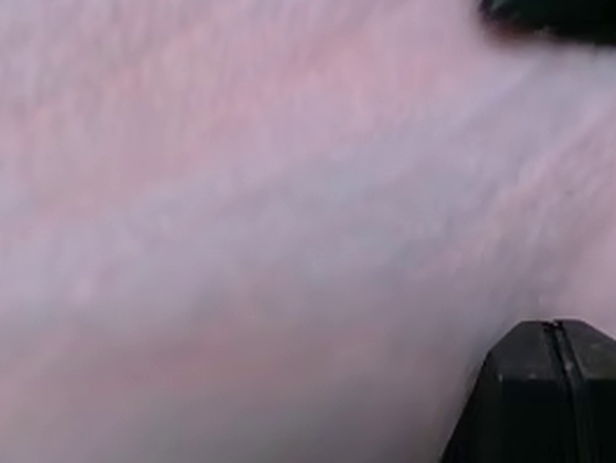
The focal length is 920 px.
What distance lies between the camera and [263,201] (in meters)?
0.124

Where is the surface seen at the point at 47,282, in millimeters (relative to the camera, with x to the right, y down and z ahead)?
(-31, 6, 116)

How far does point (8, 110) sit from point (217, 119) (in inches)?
1.04

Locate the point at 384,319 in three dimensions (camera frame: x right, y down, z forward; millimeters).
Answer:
(10, 11, 118)

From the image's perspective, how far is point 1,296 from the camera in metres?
0.115

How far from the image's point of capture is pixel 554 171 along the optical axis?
124mm

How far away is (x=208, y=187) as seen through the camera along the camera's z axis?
0.125 metres

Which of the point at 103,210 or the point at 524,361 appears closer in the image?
the point at 524,361

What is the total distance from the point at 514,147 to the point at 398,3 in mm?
31

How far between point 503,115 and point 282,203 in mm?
33

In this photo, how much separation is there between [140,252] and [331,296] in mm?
24

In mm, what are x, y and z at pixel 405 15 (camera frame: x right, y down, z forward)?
(15, -33, 138)

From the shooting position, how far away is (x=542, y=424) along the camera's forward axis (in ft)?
0.274

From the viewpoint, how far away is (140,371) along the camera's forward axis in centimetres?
11.3

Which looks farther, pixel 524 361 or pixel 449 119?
pixel 449 119

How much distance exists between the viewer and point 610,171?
12.6cm

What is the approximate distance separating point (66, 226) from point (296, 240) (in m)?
0.028

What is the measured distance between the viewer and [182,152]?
127 millimetres

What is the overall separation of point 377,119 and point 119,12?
39 mm

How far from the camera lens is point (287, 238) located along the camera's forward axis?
0.397 ft
